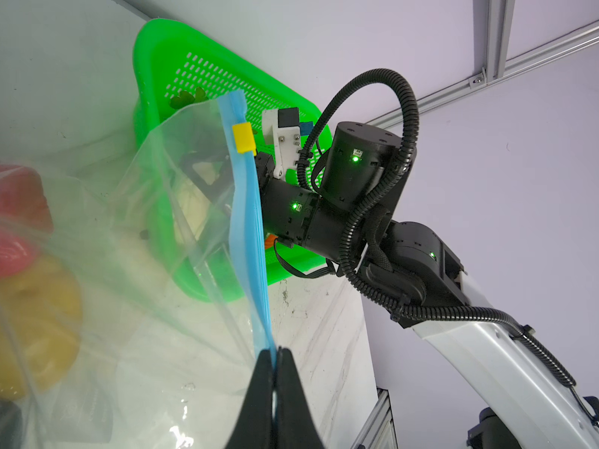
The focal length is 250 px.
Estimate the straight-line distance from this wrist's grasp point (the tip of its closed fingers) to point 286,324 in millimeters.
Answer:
376

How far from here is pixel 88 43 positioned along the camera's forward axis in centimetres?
25.3

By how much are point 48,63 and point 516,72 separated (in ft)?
2.762

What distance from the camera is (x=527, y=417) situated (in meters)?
0.220

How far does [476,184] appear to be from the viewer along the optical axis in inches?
26.25

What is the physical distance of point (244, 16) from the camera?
1.209ft

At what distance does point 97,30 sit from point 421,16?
0.483 metres

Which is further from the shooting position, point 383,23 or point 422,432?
point 422,432

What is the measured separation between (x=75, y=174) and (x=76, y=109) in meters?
0.065

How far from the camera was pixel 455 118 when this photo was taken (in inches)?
26.97

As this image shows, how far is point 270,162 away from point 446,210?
60.9 cm

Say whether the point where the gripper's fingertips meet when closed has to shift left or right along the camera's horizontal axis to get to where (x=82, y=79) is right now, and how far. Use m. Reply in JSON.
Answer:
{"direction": "left", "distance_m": 0.218}

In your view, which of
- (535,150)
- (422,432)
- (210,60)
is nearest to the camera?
(210,60)

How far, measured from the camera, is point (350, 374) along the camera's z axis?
612mm

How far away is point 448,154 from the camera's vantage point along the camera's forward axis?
69.5 cm

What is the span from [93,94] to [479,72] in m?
0.779

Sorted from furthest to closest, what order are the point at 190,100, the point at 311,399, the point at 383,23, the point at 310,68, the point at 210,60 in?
the point at 310,68 → the point at 311,399 → the point at 383,23 → the point at 190,100 → the point at 210,60

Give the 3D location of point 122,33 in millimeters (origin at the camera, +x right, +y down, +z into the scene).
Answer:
(-217, -218, 286)

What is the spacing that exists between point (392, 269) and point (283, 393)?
166 mm

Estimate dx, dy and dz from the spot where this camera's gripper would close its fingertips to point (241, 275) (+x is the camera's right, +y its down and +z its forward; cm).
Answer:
(-1.5, -3.0, 0.8)

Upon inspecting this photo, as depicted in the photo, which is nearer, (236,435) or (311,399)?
(236,435)

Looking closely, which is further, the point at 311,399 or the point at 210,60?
the point at 311,399

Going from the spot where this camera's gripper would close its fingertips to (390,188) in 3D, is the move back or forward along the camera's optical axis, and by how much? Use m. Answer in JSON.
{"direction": "forward", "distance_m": 0.110}

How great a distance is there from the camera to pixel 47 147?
0.210m

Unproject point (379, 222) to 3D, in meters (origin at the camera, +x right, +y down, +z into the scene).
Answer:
(0.065, -0.002, 0.217)

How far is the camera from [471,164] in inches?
26.36

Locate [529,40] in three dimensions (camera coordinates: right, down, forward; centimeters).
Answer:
(46.3, -35.0, 55.5)
